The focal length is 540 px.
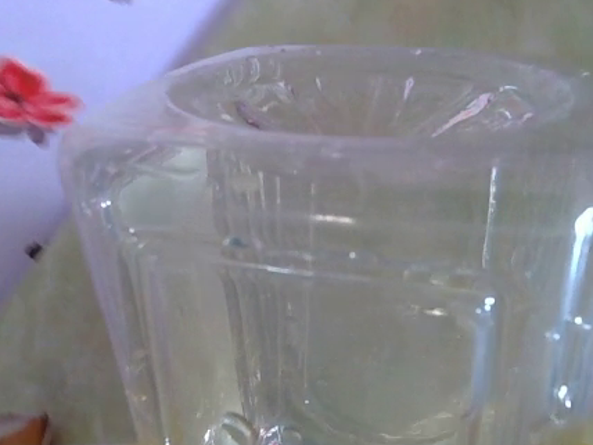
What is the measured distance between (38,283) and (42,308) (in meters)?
0.035

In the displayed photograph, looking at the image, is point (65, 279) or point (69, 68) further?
point (65, 279)

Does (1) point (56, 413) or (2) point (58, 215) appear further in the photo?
(2) point (58, 215)

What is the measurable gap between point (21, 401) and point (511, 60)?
0.639 m

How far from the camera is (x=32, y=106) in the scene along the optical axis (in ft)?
1.857

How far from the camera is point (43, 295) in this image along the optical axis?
2.177ft

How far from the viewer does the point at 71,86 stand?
568 millimetres

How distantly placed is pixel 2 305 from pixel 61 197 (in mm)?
185

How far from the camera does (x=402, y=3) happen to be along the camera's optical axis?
414 millimetres

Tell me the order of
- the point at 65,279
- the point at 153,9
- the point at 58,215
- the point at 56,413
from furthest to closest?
the point at 58,215 > the point at 65,279 > the point at 56,413 > the point at 153,9

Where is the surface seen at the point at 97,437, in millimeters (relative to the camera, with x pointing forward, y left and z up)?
(539, 198, -215)

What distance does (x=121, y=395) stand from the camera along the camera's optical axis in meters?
0.530

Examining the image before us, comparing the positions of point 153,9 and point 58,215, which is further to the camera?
point 58,215

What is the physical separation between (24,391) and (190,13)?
472 mm

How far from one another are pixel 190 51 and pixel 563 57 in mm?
377

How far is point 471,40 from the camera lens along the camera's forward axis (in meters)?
0.369

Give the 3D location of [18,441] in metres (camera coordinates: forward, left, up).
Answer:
(0.538, 0.274, -0.217)

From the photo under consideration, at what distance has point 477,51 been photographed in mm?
357

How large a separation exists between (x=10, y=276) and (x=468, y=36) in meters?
0.642

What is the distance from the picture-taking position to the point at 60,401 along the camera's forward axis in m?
0.594

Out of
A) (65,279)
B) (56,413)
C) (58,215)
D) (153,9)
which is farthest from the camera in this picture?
(58,215)

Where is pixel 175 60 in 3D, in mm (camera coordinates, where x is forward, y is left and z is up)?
(590, 128, 172)

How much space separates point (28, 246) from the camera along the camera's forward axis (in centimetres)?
70.3
